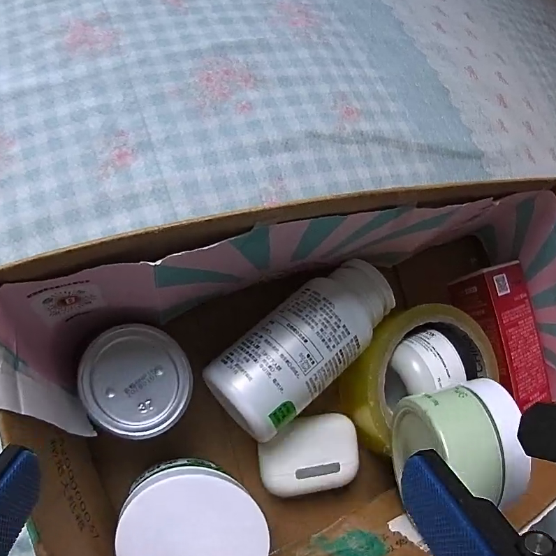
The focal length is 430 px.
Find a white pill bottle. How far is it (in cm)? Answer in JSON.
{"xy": [296, 348], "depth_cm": 19.9}
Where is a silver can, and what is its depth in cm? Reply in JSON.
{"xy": [133, 383], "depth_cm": 19.0}
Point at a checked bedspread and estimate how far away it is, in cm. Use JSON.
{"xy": [152, 76], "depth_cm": 25.5}
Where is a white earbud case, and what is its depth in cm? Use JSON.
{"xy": [307, 455], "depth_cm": 21.8}
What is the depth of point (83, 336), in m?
0.20
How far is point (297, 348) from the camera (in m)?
0.20
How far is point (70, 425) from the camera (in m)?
0.17
